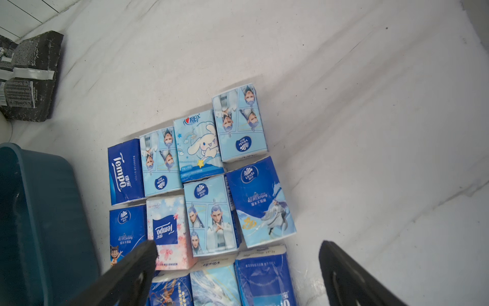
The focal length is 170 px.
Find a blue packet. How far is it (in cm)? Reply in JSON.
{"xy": [236, 112], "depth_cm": 19.1}
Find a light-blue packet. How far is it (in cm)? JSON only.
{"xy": [162, 181], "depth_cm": 20.4}
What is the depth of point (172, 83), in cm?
25.3
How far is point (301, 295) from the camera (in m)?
0.178
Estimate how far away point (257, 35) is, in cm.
22.8
